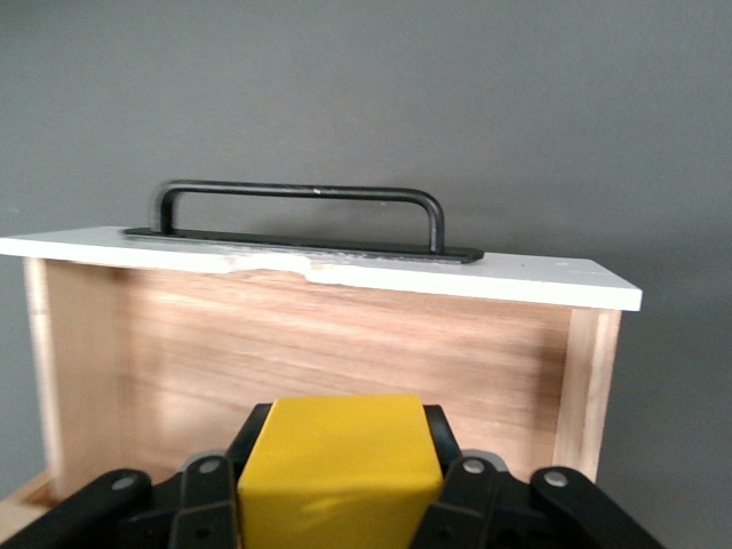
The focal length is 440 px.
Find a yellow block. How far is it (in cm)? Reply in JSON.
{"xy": [341, 471], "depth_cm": 10.7}
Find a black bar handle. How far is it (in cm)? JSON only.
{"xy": [164, 206], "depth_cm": 25.7}
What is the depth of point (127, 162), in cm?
40.6
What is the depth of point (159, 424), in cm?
31.8
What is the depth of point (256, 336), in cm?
28.8
